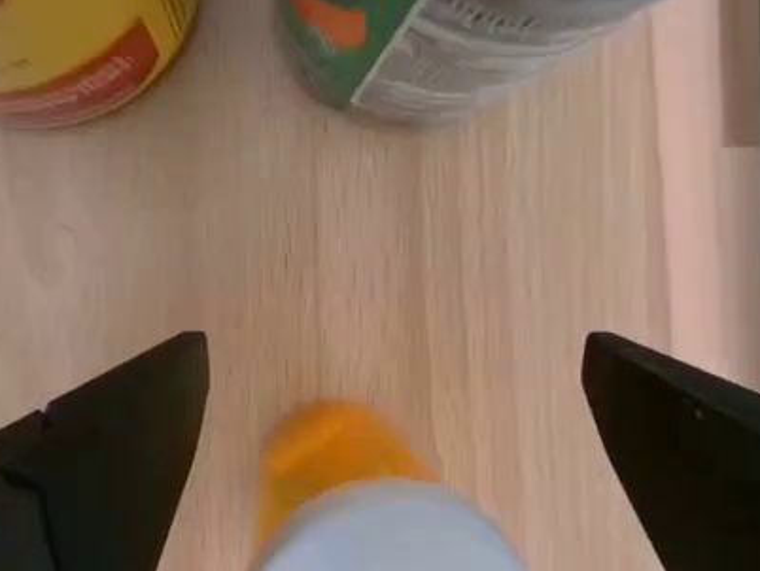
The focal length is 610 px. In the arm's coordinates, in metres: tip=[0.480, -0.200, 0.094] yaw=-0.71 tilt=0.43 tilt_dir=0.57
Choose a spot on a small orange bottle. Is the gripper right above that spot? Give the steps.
Small orange bottle: at (360, 501)
Going straight down, the gripper lands at: (365, 333)
Error right in the image ≈ -0.011 m
Error up in the image ≈ -0.018 m
Image right, in the arm's axes = (cos(yaw), sin(yaw)) = (cos(-0.71), sin(-0.71)) = (0.758, -0.652)
Image up, in the arm's axes = (-sin(yaw), cos(yaw)) = (0.652, 0.758)
Move = error right × image right + error up × image up = -0.011 × (0.758, -0.652) + (-0.018) × (0.652, 0.758) = (-0.020, -0.006) m
Target = tip + move = (0.480, -0.200) + (-0.020, -0.006) = (0.460, -0.206) m
Length of the move = √((-0.020)² + (-0.006)²) = 0.021 m
Lined up (within 0.02 m)? 0.021 ≥ 0.02, so no
